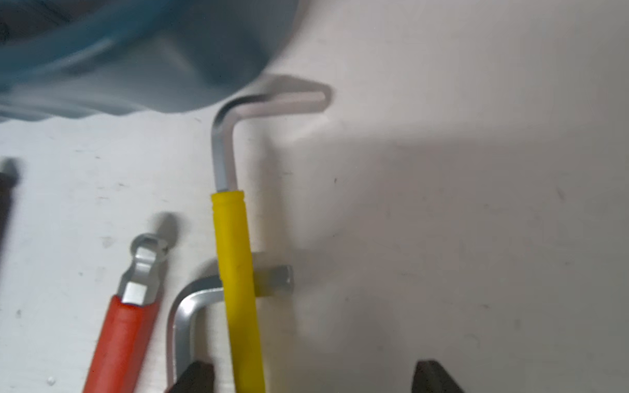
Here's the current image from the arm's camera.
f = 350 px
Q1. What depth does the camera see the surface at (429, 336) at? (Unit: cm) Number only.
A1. 10.8

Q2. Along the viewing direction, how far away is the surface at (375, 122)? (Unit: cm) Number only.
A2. 11.1

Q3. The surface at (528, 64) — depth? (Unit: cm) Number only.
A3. 10.6

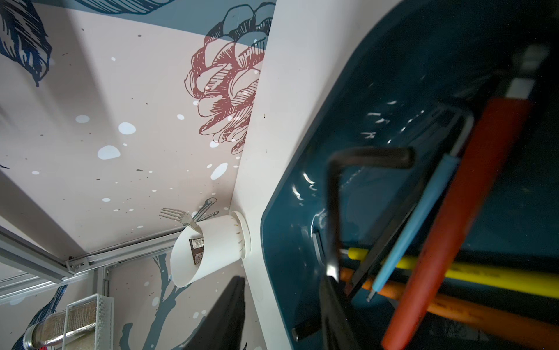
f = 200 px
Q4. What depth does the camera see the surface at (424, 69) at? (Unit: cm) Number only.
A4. 9.7

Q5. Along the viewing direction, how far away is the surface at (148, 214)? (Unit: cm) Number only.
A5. 49.8

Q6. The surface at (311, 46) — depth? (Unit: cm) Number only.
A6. 20.2

